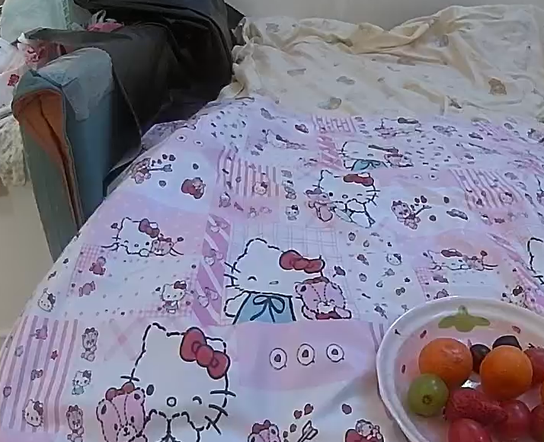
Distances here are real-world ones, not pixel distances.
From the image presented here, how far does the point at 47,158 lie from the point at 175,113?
1.820 ft

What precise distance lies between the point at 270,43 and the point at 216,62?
321 millimetres

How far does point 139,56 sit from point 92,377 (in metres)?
0.60

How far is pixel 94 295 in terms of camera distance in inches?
15.36

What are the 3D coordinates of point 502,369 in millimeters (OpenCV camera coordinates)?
(176, 110, 316)

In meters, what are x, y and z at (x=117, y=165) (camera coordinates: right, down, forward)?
(-0.211, -0.082, 0.619)

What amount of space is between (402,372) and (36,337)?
0.998 ft

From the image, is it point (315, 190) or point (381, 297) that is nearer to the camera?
point (381, 297)

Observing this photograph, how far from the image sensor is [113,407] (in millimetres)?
307

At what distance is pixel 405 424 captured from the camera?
28.9cm

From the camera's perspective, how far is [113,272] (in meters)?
0.41

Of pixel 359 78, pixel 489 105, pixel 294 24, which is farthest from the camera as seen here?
pixel 294 24

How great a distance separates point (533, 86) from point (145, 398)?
132.8cm

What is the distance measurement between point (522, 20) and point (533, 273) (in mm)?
1311

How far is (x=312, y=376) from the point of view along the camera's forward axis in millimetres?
343

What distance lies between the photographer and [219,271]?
44.0 centimetres

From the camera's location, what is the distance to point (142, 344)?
0.35 meters

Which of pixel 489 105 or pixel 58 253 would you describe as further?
pixel 489 105

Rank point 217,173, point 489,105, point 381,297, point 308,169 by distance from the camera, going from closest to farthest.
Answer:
point 381,297
point 217,173
point 308,169
point 489,105

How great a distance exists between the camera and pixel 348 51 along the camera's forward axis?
1.41m

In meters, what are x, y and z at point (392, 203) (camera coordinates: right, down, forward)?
(0.151, -0.025, 0.583)

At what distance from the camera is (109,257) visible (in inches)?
16.75

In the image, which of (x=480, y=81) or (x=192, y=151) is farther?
(x=480, y=81)
